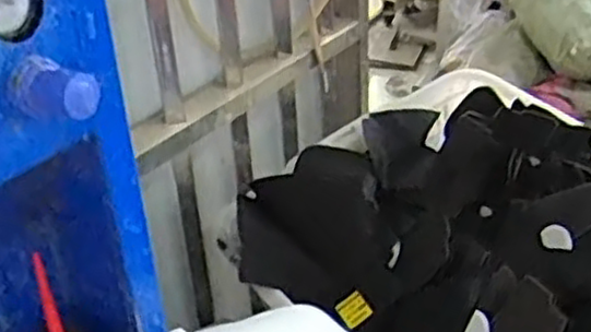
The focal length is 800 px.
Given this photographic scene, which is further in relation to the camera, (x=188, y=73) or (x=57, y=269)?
(x=188, y=73)

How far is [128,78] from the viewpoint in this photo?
0.825m

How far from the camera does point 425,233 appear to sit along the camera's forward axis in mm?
841

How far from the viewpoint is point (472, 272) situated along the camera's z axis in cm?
76.6

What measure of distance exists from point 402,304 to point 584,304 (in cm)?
17.6

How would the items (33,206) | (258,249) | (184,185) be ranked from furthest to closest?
(184,185)
(258,249)
(33,206)

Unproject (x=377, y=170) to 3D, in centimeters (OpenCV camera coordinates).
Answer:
(9.3, 0.6, 90.5)

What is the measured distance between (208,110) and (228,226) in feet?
0.395

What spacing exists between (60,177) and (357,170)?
0.362 meters

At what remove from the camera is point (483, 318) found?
2.388ft

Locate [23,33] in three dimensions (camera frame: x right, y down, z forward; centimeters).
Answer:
(-15.8, -7.7, 50.4)

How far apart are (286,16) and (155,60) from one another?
0.210 meters

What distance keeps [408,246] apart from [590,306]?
201mm

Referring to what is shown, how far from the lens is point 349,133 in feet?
3.067

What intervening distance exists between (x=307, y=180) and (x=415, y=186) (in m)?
0.122

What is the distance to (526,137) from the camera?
873 millimetres

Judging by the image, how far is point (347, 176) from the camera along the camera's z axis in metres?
0.893

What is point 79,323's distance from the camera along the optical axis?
27.91 inches

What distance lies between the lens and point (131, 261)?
0.613 metres

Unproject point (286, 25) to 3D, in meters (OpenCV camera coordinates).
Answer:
(-0.008, -0.165, 0.974)

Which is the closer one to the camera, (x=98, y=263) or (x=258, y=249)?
(x=98, y=263)

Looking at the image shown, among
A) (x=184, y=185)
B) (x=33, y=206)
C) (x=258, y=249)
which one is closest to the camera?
(x=33, y=206)

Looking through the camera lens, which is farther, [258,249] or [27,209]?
[258,249]
